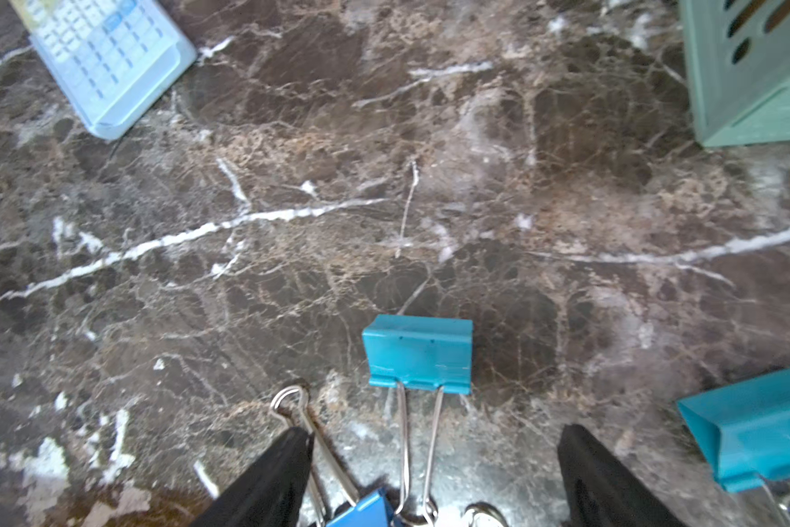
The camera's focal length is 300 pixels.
how far forward along the gripper's pointing direction is the teal binder clip at 772,426 relative to the finger tips 1.5cm forward.
need to line the fingers up with the teal binder clip at 772,426, which way, left or right? Going by the photo, right.
